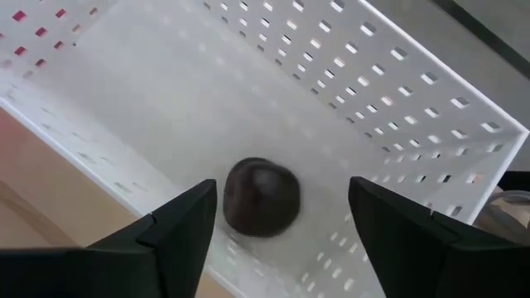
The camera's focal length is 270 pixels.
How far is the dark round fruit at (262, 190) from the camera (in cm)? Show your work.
Actual size ≈ 6.1 cm
Edge pixels: (256, 237), (267, 160)
Apparent size = √((267 - 256)² + (237 - 160)²) = 78 px
Depth = focal length × actual size / apparent size = 270 × 6.1 / 78 = 21.1 cm
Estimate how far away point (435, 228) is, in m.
0.066
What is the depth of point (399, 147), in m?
0.213
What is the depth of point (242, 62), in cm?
23.9
